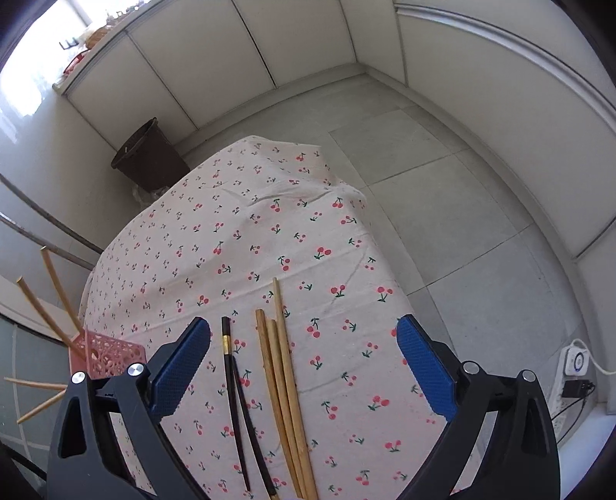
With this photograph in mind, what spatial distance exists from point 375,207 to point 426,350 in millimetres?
514

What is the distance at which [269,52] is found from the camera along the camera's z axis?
0.70 meters

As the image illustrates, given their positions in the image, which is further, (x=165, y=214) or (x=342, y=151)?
(x=342, y=151)

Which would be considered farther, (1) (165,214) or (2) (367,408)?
(1) (165,214)

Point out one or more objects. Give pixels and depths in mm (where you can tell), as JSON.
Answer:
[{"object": "bin", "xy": [149, 157], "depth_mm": 690}, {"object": "pink holder", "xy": [103, 354]}, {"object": "plug", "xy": [577, 365]}]

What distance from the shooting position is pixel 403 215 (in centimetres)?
51.9

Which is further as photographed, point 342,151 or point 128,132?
point 128,132

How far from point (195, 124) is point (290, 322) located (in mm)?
1058

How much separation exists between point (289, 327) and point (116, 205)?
0.98 metres

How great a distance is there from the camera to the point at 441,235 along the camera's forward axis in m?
0.47

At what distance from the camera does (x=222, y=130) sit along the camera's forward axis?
0.97 m

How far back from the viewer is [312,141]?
0.74 metres

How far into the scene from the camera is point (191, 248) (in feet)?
0.97

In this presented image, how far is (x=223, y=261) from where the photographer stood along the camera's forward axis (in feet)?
0.88

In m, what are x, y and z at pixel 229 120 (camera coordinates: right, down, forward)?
(-0.347, -0.623, 0.943)

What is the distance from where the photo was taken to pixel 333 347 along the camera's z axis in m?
0.20

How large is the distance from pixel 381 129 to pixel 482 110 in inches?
14.16

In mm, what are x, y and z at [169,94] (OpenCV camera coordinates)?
(-566, -675, 710)
